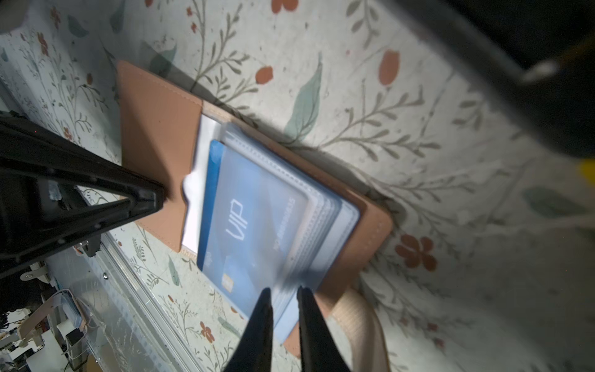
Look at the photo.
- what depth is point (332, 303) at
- 9.4 cm
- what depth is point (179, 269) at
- 17.5 cm
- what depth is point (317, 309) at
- 7.8 cm
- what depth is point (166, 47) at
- 11.4 cm
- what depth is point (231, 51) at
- 9.5 cm
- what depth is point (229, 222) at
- 10.6 cm
